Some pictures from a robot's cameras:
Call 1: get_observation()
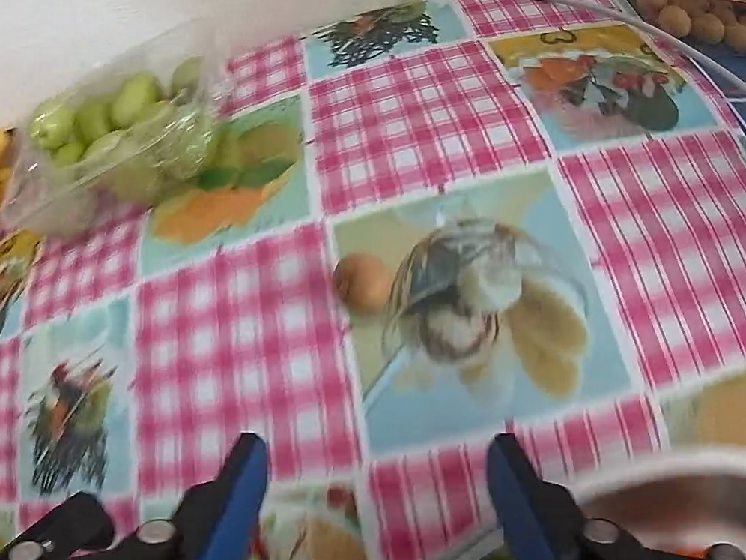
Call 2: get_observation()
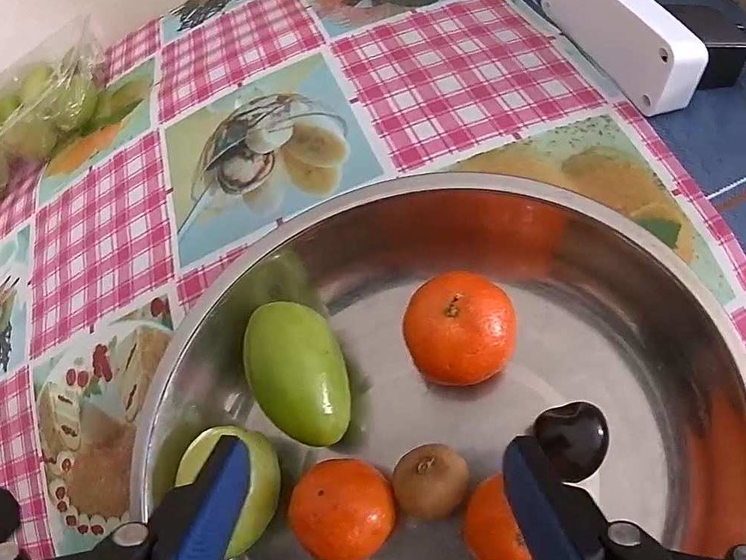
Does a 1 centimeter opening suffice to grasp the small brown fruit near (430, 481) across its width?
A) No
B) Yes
A) No
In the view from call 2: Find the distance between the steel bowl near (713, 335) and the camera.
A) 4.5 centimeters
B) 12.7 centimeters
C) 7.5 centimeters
B) 12.7 centimeters
